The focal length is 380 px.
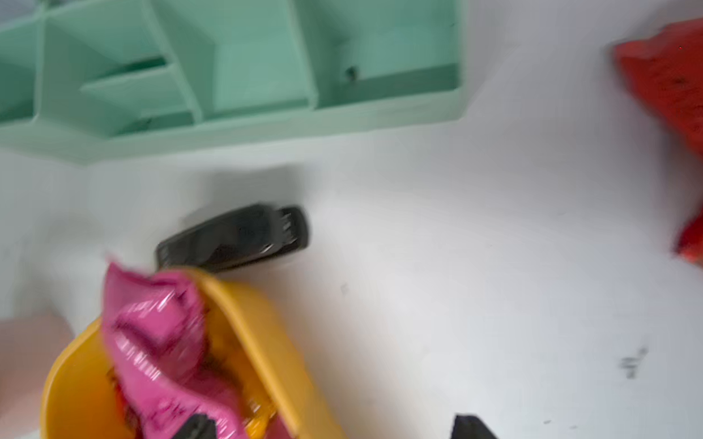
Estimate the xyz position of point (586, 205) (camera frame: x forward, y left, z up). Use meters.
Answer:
(0.221, -0.127, 0.007)

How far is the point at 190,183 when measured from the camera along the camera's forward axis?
0.279 metres

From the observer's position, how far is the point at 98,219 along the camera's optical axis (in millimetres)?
297

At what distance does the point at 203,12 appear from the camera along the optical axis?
22.6cm

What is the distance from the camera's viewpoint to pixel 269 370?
18.6 cm

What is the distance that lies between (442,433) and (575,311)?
0.325 ft

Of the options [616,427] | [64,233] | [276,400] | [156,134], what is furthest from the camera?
[64,233]

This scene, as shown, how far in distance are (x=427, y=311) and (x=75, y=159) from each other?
0.975ft

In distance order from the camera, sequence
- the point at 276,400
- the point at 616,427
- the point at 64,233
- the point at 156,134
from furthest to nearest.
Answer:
the point at 64,233 > the point at 156,134 > the point at 616,427 > the point at 276,400

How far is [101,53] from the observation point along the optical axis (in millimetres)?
254

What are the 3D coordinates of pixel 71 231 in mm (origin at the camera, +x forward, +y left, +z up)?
(303, 237, -9)

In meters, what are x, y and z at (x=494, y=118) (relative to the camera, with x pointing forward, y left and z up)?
(0.234, -0.083, 0.056)

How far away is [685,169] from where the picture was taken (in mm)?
212

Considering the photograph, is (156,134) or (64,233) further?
(64,233)

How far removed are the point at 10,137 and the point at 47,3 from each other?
8.7cm

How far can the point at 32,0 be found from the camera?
23.7cm

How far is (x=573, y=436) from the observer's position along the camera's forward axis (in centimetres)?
21.5

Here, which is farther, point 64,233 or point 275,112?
point 64,233

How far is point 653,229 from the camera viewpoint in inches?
8.40

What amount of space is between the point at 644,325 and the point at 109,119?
1.153ft

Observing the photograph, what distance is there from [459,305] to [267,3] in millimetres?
203

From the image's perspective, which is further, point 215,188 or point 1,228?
point 1,228

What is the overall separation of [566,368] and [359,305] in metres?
0.118
